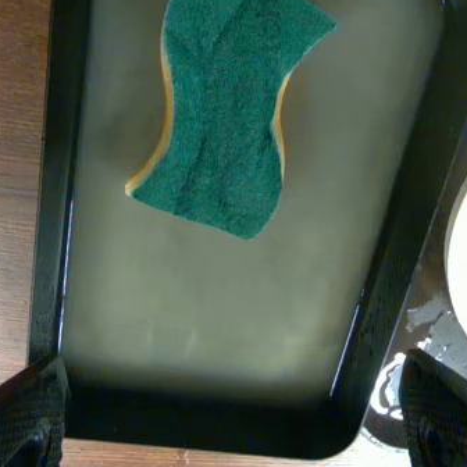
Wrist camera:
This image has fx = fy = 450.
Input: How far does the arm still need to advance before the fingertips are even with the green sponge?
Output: 143 mm
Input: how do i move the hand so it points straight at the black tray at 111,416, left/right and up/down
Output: 73 mm to the left / 149 mm down
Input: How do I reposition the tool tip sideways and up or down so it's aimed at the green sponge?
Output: 3 mm to the right / 60 mm up
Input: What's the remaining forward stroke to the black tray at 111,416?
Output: 115 mm
